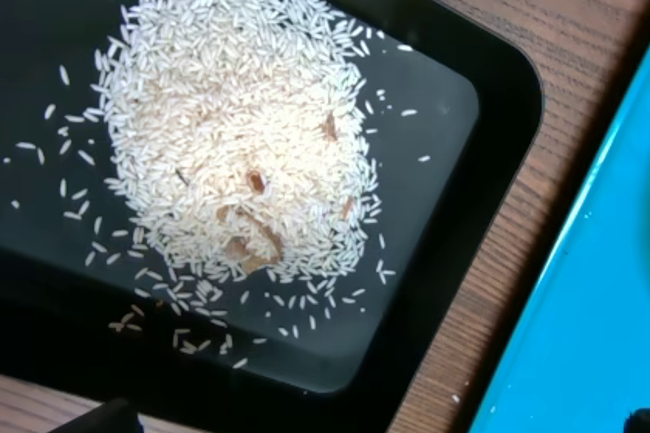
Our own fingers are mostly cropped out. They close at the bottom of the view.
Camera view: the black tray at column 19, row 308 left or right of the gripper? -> Left
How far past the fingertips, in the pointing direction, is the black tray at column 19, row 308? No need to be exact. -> 4 in
